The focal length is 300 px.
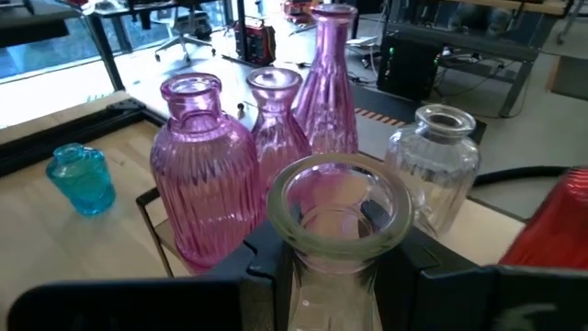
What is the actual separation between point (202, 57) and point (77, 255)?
347.8 centimetres

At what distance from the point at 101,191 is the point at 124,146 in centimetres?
17.8

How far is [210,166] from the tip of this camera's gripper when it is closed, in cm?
7.4

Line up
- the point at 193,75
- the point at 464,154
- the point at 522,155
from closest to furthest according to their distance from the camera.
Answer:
the point at 193,75 → the point at 464,154 → the point at 522,155

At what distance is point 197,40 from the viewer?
344.5cm

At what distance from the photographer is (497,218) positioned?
25.2 cm

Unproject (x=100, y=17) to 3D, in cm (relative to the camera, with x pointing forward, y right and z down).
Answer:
(186.5, -126.5, -94.1)

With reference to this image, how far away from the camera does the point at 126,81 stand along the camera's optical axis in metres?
2.884

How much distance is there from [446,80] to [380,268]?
3.455 meters

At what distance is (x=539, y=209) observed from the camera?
0.184m

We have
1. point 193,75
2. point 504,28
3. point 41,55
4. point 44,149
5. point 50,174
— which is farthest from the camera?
point 41,55

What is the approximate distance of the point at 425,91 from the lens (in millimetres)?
2658

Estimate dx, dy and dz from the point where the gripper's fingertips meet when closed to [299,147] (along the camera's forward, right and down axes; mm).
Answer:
(106, -11, -32)

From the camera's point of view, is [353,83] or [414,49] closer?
[414,49]

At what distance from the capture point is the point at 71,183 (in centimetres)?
39.3

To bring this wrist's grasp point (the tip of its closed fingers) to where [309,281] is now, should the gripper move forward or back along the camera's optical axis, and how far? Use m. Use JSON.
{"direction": "back", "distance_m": 0.025}

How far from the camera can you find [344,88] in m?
0.244

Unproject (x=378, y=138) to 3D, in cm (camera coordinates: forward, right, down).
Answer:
(216.0, 57.2, -19.8)

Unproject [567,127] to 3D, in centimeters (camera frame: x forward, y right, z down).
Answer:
(239.7, 217.3, -31.2)

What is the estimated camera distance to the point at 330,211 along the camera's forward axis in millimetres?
95

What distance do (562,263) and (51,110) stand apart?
3072mm

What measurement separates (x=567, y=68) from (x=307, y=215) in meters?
4.707

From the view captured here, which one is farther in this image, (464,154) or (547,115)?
(547,115)

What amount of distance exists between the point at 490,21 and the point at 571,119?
1091mm

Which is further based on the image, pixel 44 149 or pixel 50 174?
pixel 44 149

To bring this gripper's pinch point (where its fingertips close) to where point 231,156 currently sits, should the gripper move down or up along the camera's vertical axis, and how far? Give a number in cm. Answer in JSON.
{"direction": "up", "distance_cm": 2.3}

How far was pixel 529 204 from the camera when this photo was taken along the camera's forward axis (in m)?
1.655
